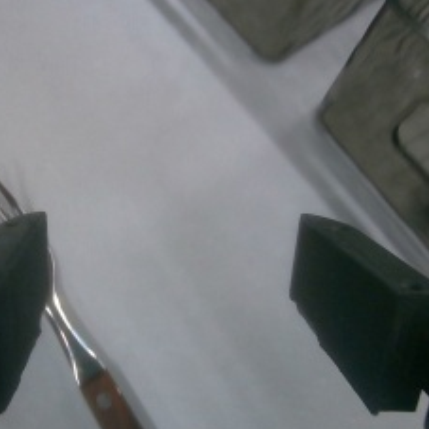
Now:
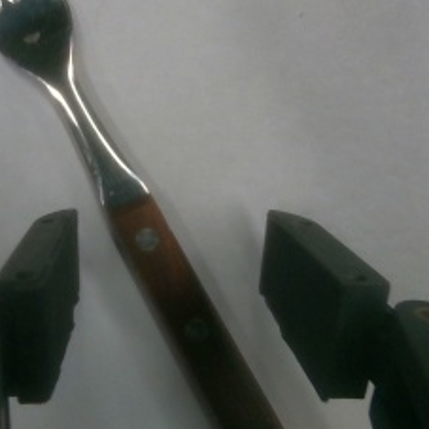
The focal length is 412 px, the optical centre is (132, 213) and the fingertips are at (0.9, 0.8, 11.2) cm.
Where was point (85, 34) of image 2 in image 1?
[62, 268]
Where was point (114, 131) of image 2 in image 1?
[81, 325]
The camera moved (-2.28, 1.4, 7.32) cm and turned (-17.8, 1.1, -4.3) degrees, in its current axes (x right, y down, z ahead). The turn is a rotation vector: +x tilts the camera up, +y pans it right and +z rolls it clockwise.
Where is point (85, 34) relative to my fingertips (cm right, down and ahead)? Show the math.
In image 1: (62, 268)
Lens distortion: small
With the camera's turn undone = (62, 268) rotated by (17.8, -1.1, 4.3) degrees = (54, 133)
Disparity in y = 133 − 34 = 99 px
Pixels from centre = 133 − 213 = -80 px
Depth = (focal length × move down − pixels from centre × move ahead) / disparity = (412 × 1.4 − (-80) × 7.32) / 99 = (576.8 − (-585.6)) / 99 = 1162.4 / 99 = 11.7 cm
Right of the camera = (x − centre x) × depth / focal length = (85 − 132) × 11.7 / 412 = -1.3 cm
Down from the camera = (y − centre y) × depth / focal length = (34 − 213) × 11.7 / 412 = -5.1 cm
Offset = (right, down, depth) − fingertips = (-1.3, -5.1, 11.7) − (0.9, 0.8, 11.2) = (-2.2, -5.9, 0.5) cm
Between the fingers? no
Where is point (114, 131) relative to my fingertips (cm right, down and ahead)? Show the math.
In image 1: (81, 325)
Lens distortion: small
With the camera's turn undone = (81, 325) rotated by (17.8, -1.1, 4.3) degrees = (71, 190)
Disparity in y = 190 − 131 = 59 px
Pixels from centre = 190 − 213 = -23 px
Depth = (focal length × move down − pixels from centre × move ahead) / disparity = (412 × 1.4 − (-23) × 7.32) / 59 = (576.8 − (-168.36)) / 59 = 745.16 / 59 = 12.6 cm
Right of the camera = (x − centre x) × depth / focal length = (114 − 132) × 12.6 / 412 = -0.6 cm
Down from the camera = (y − centre y) × depth / focal length = (131 − 213) × 12.6 / 412 = -2.5 cm
Offset = (right, down, depth) − fingertips = (-0.6, -2.5, 12.6) − (0.9, 0.8, 11.2) = (-1.5, -3.3, 1.4) cm
Between the fingers? no
